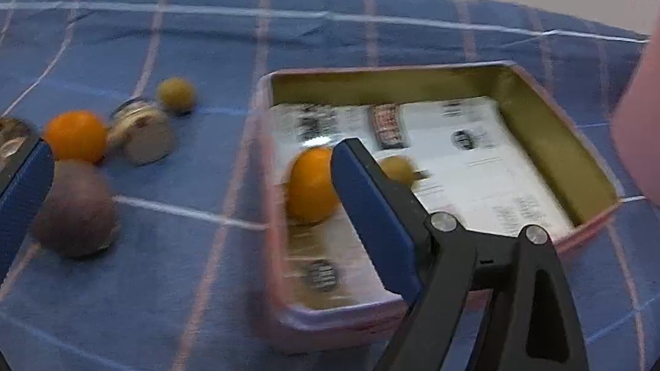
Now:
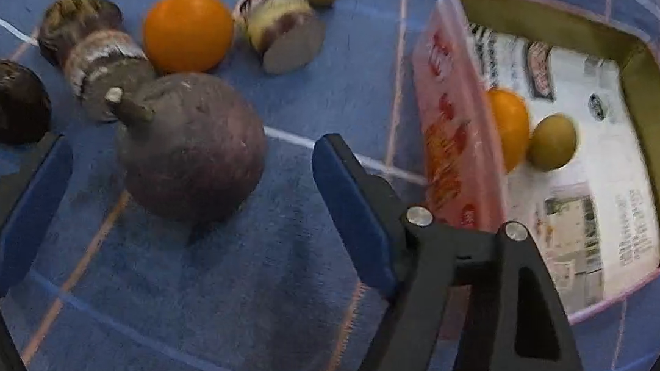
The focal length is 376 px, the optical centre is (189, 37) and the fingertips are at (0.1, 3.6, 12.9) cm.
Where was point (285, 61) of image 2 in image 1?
[144, 153]
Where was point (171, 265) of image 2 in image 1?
[62, 288]
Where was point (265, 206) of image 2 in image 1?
[129, 248]
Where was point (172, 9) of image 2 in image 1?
[64, 121]
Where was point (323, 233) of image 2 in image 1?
[169, 264]
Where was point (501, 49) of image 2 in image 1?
[341, 118]
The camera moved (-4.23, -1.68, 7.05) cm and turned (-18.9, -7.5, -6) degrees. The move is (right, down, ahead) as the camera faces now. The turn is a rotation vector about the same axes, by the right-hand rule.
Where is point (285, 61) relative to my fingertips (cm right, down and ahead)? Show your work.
In image 1: (144, 153)
Lens distortion: small
Without the rotation = (144, 153) rotated by (18.9, 7.5, 6) degrees = (190, 23)
Shift in x = 190 - 285 = -95 px
Pixels from centre = 190 - 189 = 1 px
Depth = (focal length × move right - pixels from centre × move ahead) / shift = (376 × (-4.23) - 1 × 7.05) / (-95) = (-1590.48 - 7.05) / (-95) = -1597.53 / (-95) = 16.8 cm
Right of the camera = (x - centre x) × depth / focal length = (285 - 189) × 16.8 / 376 = 4.3 cm
Down from the camera = (y - centre y) × depth / focal length = (61 - 37) × 16.8 / 376 = 1.1 cm
Offset = (right, down, depth) - fingertips = (4.3, 1.1, 16.8) - (0.1, 3.6, 12.9) = (4.2, -2.5, 3.9) cm
If I closed now, would that point be between the fingertips? no
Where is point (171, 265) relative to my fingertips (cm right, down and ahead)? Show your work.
In image 1: (62, 288)
Lens distortion: too large to triangulate
Estimated depth ≈ 10.9 cm
Right of the camera ≈ -0.6 cm
Down from the camera ≈ 7.6 cm
Offset = (right, down, depth) - fingertips = (-0.6, 7.6, 10.9) - (0.1, 3.6, 12.9) = (-0.7, 4.0, -2.0) cm
If I closed now, would that point be between the fingertips? no
